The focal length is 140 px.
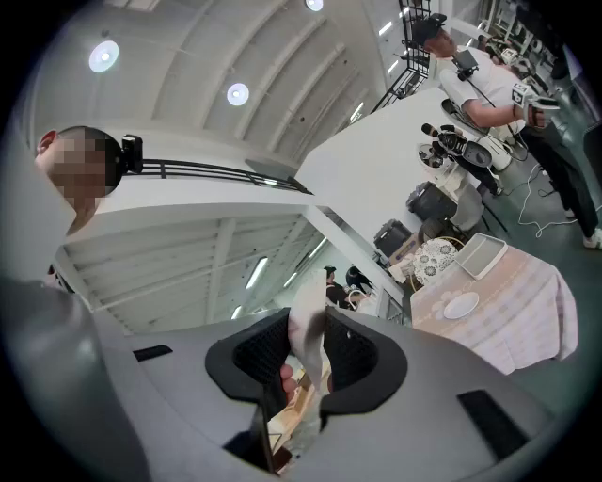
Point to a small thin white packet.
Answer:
(306, 325)

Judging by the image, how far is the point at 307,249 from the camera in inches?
203.88

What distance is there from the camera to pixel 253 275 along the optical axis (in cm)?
281.7

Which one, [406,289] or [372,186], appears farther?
[372,186]

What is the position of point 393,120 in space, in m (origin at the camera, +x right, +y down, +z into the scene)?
(1.849, -2.471, 2.154)

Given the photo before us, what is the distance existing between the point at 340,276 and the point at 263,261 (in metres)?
3.613

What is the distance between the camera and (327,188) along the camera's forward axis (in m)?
3.199

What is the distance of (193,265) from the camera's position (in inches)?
69.56

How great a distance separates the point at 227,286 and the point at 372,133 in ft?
15.380

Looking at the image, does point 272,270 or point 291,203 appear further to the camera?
point 272,270

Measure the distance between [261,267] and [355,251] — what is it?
1.846m

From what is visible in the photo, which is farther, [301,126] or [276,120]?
[301,126]

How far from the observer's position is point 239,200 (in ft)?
4.652

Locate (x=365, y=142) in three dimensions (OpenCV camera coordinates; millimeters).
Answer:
(1294, -2073, 2563)

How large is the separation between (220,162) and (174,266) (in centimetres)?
239.4

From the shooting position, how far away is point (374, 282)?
207.9 centimetres

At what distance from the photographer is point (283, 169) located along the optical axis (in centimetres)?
485.4

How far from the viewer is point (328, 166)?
3.095m
